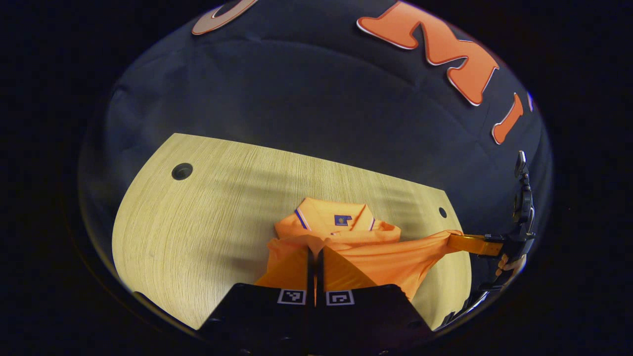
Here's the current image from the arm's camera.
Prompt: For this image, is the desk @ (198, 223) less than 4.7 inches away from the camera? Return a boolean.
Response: false

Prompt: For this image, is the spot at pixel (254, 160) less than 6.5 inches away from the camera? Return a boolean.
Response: false

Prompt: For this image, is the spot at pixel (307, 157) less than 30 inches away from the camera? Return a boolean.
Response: true

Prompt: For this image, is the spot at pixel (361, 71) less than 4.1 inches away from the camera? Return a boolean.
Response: false

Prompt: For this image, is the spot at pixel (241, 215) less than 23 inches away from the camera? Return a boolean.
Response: true

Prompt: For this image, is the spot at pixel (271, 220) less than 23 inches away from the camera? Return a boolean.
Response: true

